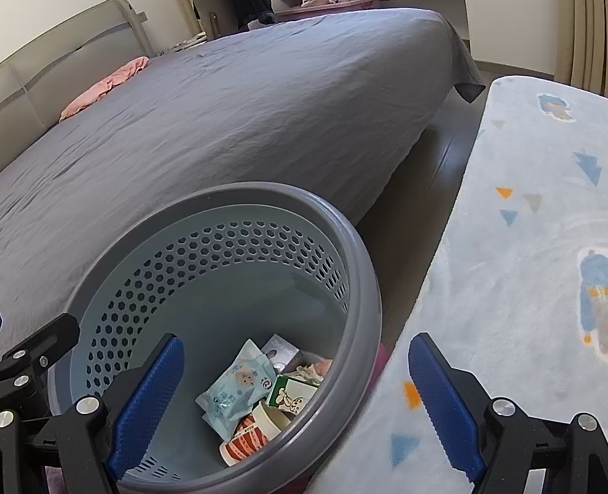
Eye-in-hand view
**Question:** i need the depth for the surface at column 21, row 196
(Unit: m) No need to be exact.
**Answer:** 0.59 m

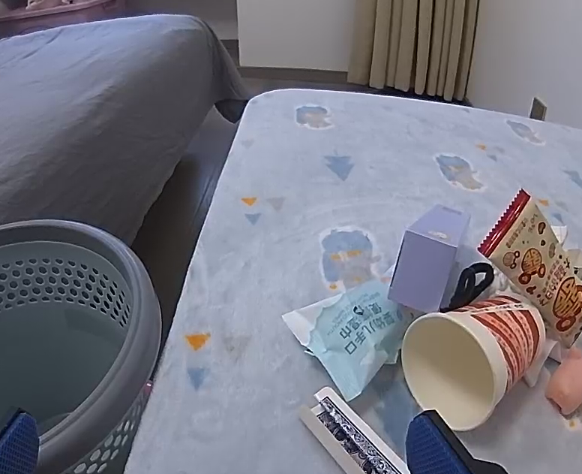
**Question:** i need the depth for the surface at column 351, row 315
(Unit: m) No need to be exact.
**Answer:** 0.28 m

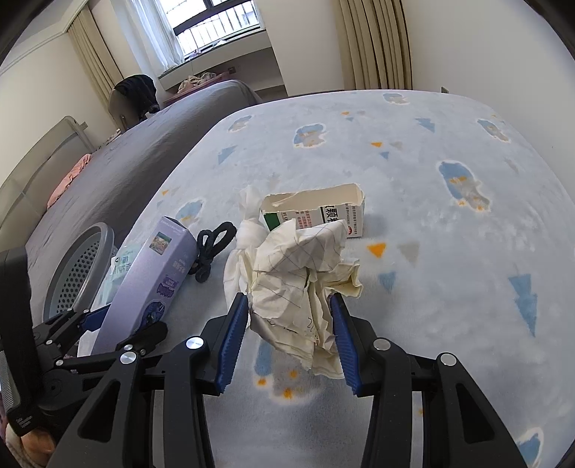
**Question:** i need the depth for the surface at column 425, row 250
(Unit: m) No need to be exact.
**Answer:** 0.16 m

